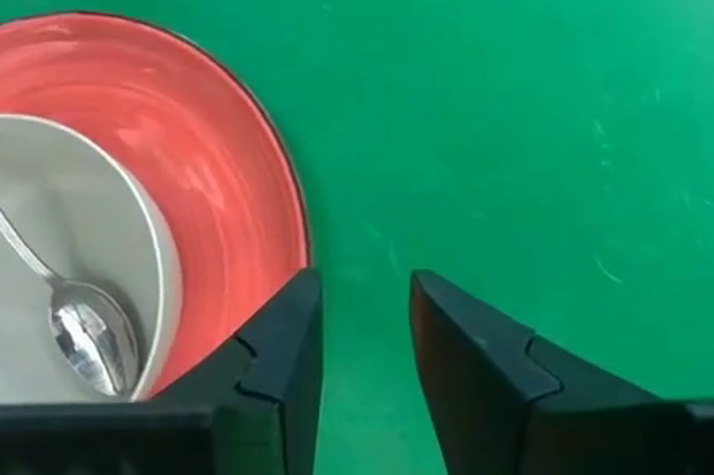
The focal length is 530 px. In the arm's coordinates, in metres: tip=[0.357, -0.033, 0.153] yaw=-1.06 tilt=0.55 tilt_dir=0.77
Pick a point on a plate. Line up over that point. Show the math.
Plate: pixel (91, 71)
Where the gripper would land: (400, 292)
Error right in the image ≈ -0.166 m
Error up in the image ≈ 0.119 m
Image right, in the arm's axes = (cos(yaw), sin(yaw)) = (cos(-1.06), sin(-1.06)) = (0.489, -0.872)
Image up, in the arm's axes = (-sin(yaw), cos(yaw)) = (0.872, 0.489)
Move = error right * image right + error up * image up = -0.166 * (0.489, -0.872) + 0.119 * (0.872, 0.489) = (0.023, 0.203) m
Goal = tip + move = (0.357, -0.033) + (0.023, 0.203) = (0.380, 0.170) m
Length of the move = sqrt(0.023^2 + 0.203^2) = 0.204 m
Lined up already (within 0.02 m)? 0.204 >= 0.02, so no
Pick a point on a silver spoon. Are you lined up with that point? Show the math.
Silver spoon: pixel (94, 330)
Where the gripper would land: (400, 292)
Error right in the image ≈ -0.153 m
Error up in the image ≈ -0.020 m
Image right, in the arm's axes = (cos(yaw), sin(yaw)) = (cos(-1.06), sin(-1.06)) = (0.489, -0.872)
Image up, in the arm's axes = (-sin(yaw), cos(yaw)) = (0.872, 0.489)
Move = error right * image right + error up * image up = -0.153 * (0.489, -0.872) + (-0.020) * (0.872, 0.489) = (-0.092, 0.124) m
Goal = tip + move = (0.357, -0.033) + (-0.092, 0.124) = (0.265, 0.091) m
Length of the move = sqrt((-0.092)^2 + 0.124^2) = 0.154 m
Lined up (within 0.02 m)? 0.154 >= 0.02, so no
